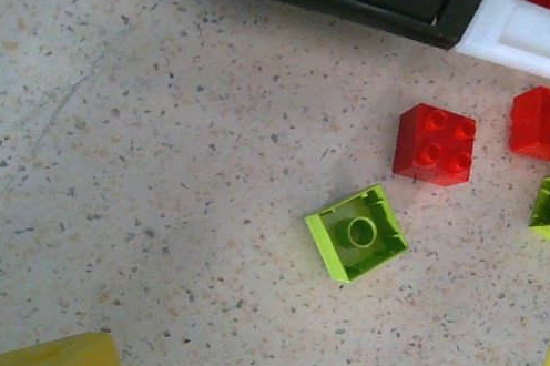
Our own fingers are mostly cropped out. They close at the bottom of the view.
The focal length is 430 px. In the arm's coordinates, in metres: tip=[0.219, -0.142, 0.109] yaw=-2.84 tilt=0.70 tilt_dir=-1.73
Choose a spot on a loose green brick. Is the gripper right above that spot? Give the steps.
Loose green brick: at (356, 234)
Spot straight below the gripper: (250, 308)
Gap right in the picture ≈ 0.041 m
Gap up in the picture ≈ 0.032 m
Picture right, in the arm's axes = (cos(yaw), sin(yaw)) = (cos(-2.84), sin(-2.84)) = (-0.955, -0.297)
Picture up, in the arm's axes = (-sin(yaw), cos(yaw)) = (0.297, -0.955)
Move = gap right × picture right + gap up × picture up = 0.041 × (-0.955, -0.297) + 0.032 × (0.297, -0.955) = (-0.030, -0.043) m
Goal = tip + move = (0.219, -0.142) + (-0.030, -0.043) = (0.189, -0.185) m
Length of the move = √((-0.030)² + (-0.043)²) = 0.052 m
Lined up (within 0.02 m)? 0.052 ≥ 0.02, so no
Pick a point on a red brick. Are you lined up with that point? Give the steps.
Red brick: at (435, 143)
Spot straight below the gripper: (250, 308)
Gap right in the picture ≈ 0.079 m
Gap up in the picture ≈ 0.074 m
Picture right, in the arm's axes = (cos(yaw), sin(yaw)) = (cos(-2.84), sin(-2.84)) = (-0.955, -0.297)
Picture up, in the arm's axes = (-sin(yaw), cos(yaw)) = (0.297, -0.955)
Move = gap right × picture right + gap up × picture up = 0.079 × (-0.955, -0.297) + 0.074 × (0.297, -0.955) = (-0.053, -0.094) m
Goal = tip + move = (0.219, -0.142) + (-0.053, -0.094) = (0.166, -0.236) m
Length of the move = √((-0.053)² + (-0.094)²) = 0.108 m
Lined up (within 0.02 m)? 0.108 ≥ 0.02, so no
